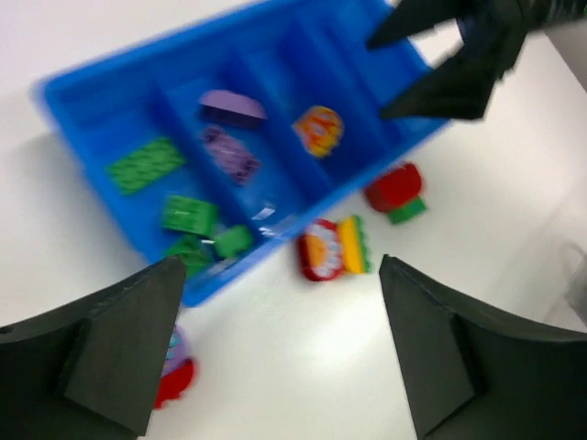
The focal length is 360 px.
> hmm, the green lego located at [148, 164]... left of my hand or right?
left
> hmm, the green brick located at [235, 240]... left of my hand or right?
left
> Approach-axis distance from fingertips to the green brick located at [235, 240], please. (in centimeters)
approximately 11.6 cm
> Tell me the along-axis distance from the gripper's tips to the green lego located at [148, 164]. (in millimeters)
approximately 177 mm
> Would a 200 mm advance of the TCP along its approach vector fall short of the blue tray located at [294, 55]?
yes
